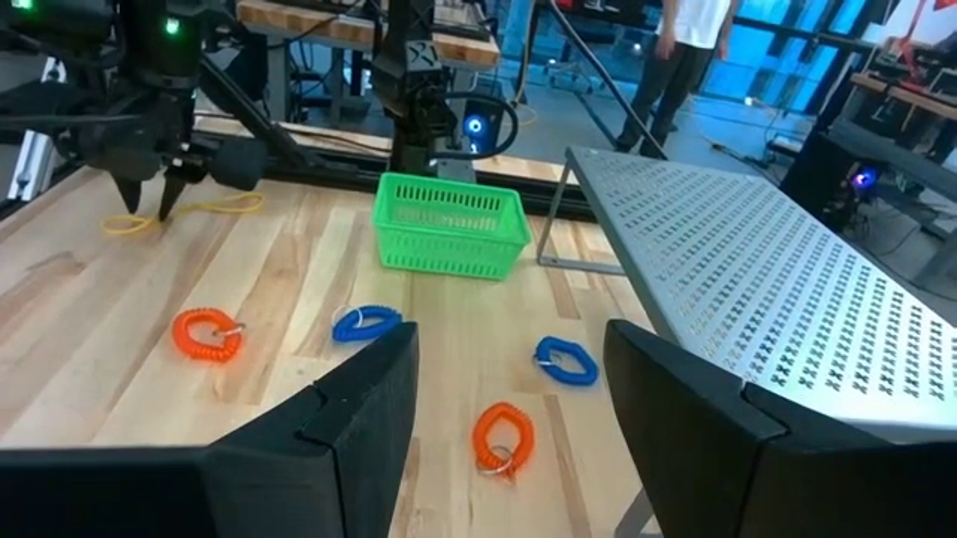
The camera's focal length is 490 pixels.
**Question:** Give me the depth of the orange coil near (211,316). A rough figure will do. Say it as you would aloud.
**Answer:** thirty-eight centimetres

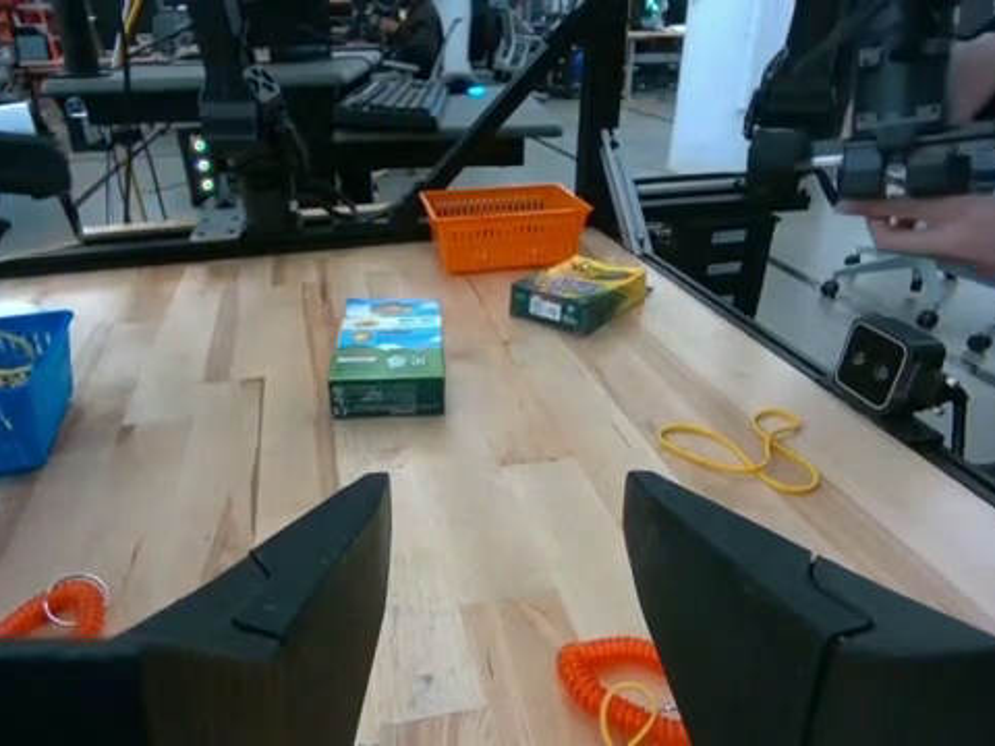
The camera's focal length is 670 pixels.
**Question:** Give me the depth of the orange tray. A rough figure will do. Say it as you would aloud.
**Answer:** sixty-four centimetres

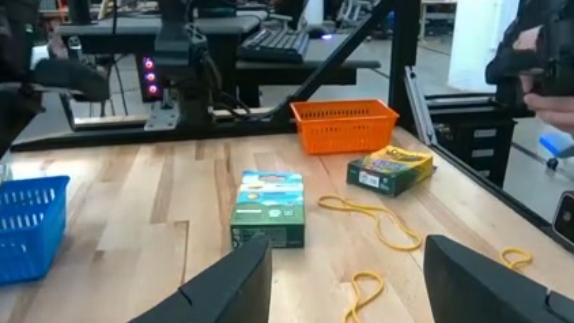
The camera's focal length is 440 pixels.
**Question:** Give me the depth of the orange tray near (344,127). A rough figure will do. Say it as you would aloud.
**Answer:** sixty-seven centimetres

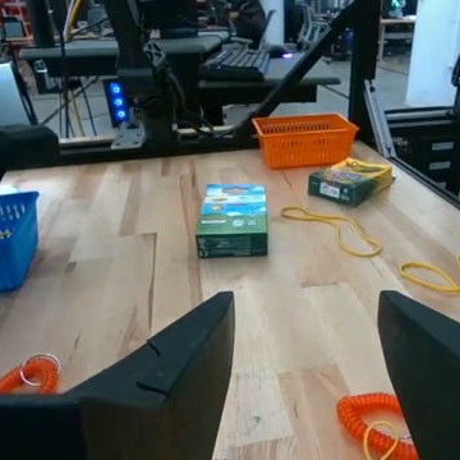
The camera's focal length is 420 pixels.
**Question:** Give me the depth of the orange tray. A rough figure will do. Say it as you would aloud.
**Answer:** sixty-four centimetres

